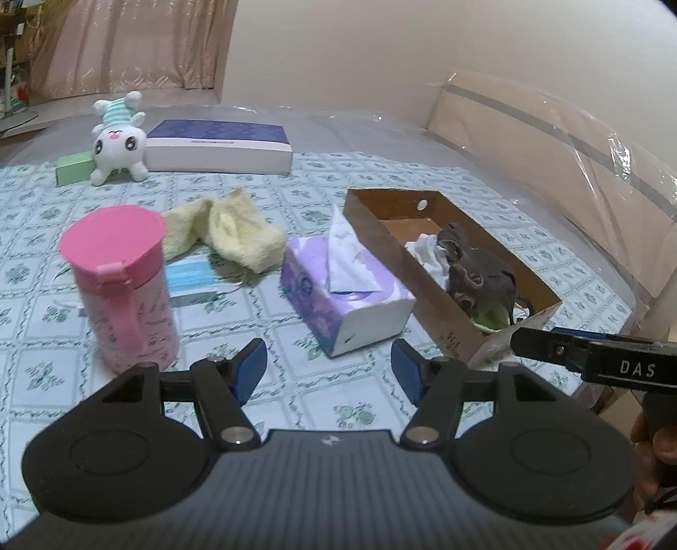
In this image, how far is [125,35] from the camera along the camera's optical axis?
124.9cm

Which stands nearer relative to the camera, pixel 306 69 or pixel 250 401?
pixel 250 401

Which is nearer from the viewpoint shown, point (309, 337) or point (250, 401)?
point (250, 401)

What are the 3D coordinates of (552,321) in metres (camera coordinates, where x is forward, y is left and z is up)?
(0.461, -0.399, -0.096)

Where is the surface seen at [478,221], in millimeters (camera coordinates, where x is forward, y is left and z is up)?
(734, -376, 119)

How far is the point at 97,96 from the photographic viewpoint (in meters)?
1.322

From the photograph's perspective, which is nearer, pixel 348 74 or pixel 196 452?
pixel 196 452

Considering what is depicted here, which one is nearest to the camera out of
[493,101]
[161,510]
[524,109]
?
[161,510]

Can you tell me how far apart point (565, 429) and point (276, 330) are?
307 mm

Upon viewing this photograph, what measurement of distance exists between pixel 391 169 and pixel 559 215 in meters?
0.803

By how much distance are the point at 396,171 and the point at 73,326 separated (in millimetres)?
820

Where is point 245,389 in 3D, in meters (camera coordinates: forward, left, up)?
(0.100, 0.029, -0.042)

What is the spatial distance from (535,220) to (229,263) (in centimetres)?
96.5

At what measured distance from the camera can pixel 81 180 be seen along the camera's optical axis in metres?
0.494

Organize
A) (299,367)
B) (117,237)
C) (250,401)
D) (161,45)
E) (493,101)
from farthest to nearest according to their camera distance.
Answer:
(161,45) > (493,101) > (299,367) > (250,401) > (117,237)

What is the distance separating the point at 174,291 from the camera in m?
0.342

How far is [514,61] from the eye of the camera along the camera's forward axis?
118.4 cm

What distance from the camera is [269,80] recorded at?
49.83 inches

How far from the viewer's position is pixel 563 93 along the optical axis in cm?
99.1

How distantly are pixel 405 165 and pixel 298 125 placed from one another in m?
0.426

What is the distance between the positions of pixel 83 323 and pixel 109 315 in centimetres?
14.2

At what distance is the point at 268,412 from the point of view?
0.256 metres

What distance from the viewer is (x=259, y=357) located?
119 millimetres
